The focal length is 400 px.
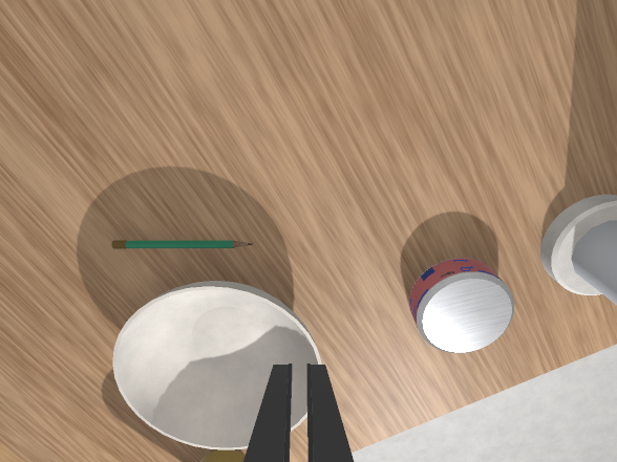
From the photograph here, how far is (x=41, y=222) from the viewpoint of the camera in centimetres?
34.7

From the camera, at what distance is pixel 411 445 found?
1.548 metres

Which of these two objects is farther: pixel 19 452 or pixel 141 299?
pixel 19 452

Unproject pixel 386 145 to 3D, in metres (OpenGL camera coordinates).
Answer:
(0.063, 0.070, -0.326)

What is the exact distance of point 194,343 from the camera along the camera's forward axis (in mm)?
393

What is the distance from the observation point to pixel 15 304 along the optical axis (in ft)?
1.240

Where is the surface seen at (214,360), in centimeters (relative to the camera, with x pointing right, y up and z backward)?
(-9.6, -13.3, -40.2)

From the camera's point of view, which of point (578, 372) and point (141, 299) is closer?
point (141, 299)

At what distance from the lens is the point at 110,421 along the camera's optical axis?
438 millimetres

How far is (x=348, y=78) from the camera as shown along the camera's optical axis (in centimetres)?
30.6

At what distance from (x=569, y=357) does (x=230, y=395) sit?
1.146 feet

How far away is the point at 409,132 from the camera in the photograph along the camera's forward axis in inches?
12.68

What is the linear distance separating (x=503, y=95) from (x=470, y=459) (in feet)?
5.570

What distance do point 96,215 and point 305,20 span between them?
23.6 cm

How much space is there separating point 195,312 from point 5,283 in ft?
0.587

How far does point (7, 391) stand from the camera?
0.419m
